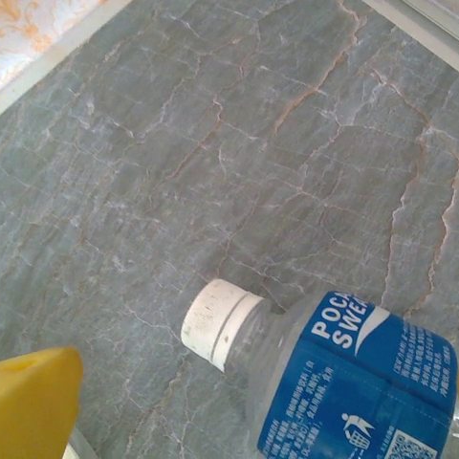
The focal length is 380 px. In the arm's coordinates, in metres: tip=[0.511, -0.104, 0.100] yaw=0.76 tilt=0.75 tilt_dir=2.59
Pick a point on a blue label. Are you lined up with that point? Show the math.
Blue label: pixel (367, 387)
Where the gripper would land if lowered straight down: (286, 360)
Gap right in the image ≈ 0.023 m
Gap up in the image ≈ -0.006 m
Image right, in the arm's axes = (cos(yaw), sin(yaw)) = (cos(0.76), sin(0.76)) = (0.725, 0.689)
Image up, in the arm's axes = (-sin(yaw), cos(yaw)) = (-0.689, 0.725)
Move = gap right × image right + gap up × image up = 0.023 × (0.725, 0.689) + (-0.006) × (-0.689, 0.725) = (0.021, 0.011) m
Target = tip + move = (0.511, -0.104) + (0.021, 0.011) = (0.532, -0.093) m
Distance to move = √(0.021² + 0.011²) = 0.024 m
Lined up (within 0.02 m)? 0.024 ≥ 0.02, so no
